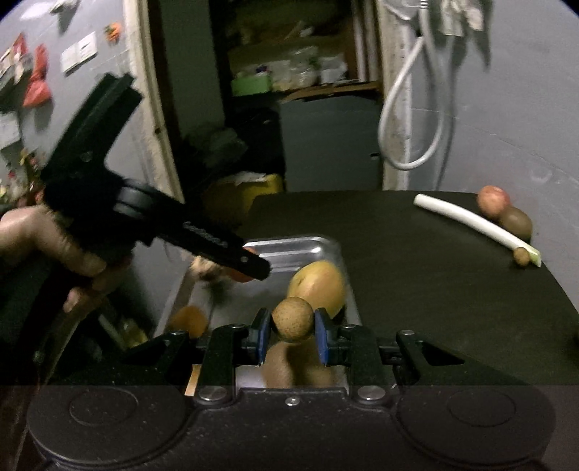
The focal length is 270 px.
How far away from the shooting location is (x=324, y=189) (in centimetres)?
121.1

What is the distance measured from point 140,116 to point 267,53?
4.443ft

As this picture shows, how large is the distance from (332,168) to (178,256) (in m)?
0.733

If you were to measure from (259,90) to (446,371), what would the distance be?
1954 mm

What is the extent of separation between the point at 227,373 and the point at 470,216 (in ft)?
1.434

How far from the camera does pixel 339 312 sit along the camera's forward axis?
0.891 ft

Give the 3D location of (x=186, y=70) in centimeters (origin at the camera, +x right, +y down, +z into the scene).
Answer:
(-73.9, -123.2, 148.0)

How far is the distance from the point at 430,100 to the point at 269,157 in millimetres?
1191

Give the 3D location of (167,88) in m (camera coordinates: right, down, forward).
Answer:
(-0.427, -0.542, 0.730)

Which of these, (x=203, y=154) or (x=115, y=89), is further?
(x=203, y=154)

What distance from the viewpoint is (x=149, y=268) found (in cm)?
101.2

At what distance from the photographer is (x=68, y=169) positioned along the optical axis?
10.0cm

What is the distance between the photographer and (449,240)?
0.361 m

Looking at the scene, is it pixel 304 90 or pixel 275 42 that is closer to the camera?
pixel 304 90

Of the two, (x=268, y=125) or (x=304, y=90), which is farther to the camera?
(x=268, y=125)

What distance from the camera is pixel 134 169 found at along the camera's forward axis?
0.777 meters

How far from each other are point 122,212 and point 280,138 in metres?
1.600

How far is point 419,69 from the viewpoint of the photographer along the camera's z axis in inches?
21.60

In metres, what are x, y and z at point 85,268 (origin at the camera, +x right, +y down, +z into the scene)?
(-0.123, 0.011, 0.126)

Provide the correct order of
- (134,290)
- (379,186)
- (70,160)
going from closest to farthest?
(70,160) → (379,186) → (134,290)

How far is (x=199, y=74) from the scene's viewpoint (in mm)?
1541

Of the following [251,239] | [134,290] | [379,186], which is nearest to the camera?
[251,239]

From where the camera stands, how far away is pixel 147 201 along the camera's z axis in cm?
12.3
